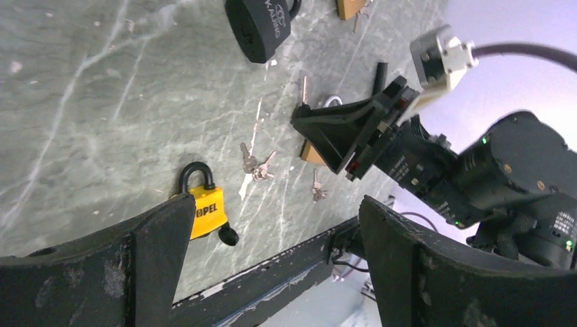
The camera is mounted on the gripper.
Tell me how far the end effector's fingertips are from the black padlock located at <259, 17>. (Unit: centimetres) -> 16.2
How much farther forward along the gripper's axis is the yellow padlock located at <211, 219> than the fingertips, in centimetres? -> 4.6
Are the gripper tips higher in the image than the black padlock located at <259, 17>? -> no
